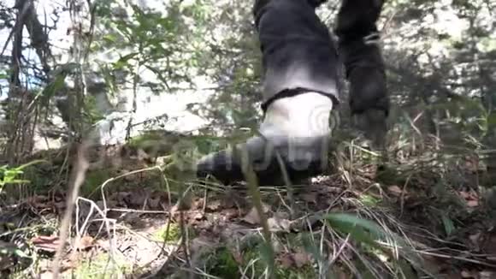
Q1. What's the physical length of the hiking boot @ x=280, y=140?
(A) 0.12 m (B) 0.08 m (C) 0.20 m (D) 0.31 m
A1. D

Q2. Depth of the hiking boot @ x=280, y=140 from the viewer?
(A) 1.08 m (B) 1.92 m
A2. B

